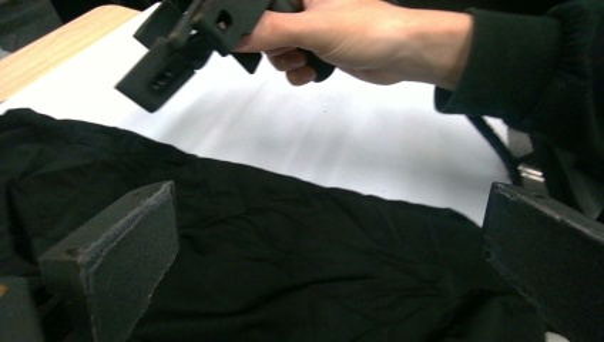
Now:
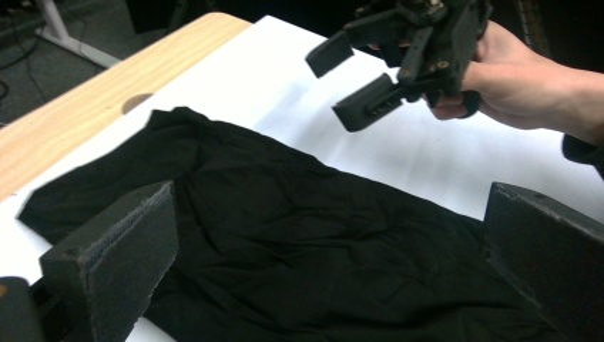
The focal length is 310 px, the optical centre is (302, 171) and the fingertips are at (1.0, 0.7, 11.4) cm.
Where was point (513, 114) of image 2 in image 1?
[361, 69]
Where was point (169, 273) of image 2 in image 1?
out of view
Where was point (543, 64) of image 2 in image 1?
[368, 7]
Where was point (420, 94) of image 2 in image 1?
[208, 58]
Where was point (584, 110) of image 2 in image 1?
[429, 54]
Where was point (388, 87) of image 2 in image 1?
[163, 56]
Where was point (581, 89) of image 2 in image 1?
[417, 30]
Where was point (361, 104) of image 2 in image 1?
[141, 80]
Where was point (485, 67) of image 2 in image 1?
[289, 17]
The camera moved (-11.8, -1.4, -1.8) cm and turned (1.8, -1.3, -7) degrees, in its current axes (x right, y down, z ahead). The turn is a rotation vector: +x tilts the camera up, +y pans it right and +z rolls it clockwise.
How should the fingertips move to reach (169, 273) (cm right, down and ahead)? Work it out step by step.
Same point in image 1: out of view, so can't triangulate
Estimated depth ≈ 21.1 cm
Right of the camera = (x - centre x) · depth / focal length = (169 - 302) · 21.1 / 310 = -9.1 cm
Down from the camera = (y - centre y) · depth / focal length = (273 - 171) · 21.1 / 310 = 6.9 cm
From the fingertips = (right, down, depth) - fingertips = (-9.1, 6.9, 21.1) - (1.0, 0.7, 11.4) = (-10.1, 6.2, 9.7) cm
Would closing now pinch that exact spot? no
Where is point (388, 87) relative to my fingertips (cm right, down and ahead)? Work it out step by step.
Same point in image 1: (163, 56)
Lens distortion: small
Corrected for the turn = (163, 56) rotated by (-1.8, 1.3, 7) degrees = (187, 53)
Shift in x = 187 - 388 = -201 px
Pixels from centre = 187 - 302 = -115 px
Depth = (focal length · move right - pixels from centre · move ahead) / shift = (310 · (-11.8) - (-115) · (-1.8)) / (-201) = (-3658 - 207) / (-201) = -3865 / (-201) = 19.2 cm
Right of the camera = (x - centre x) · depth / focal length = (388 - 302) · 19.2 / 310 = 5.3 cm
Down from the camera = (y - centre y) · depth / focal length = (87 - 171) · 19.2 / 310 = -5.2 cm
From the fingertips = (right, down, depth) - fingertips = (5.3, -5.2, 19.2) - (1.0, 0.7, 11.4) = (4.3, -5.9, 7.8) cm
Would closing now pinch that exact spot? no
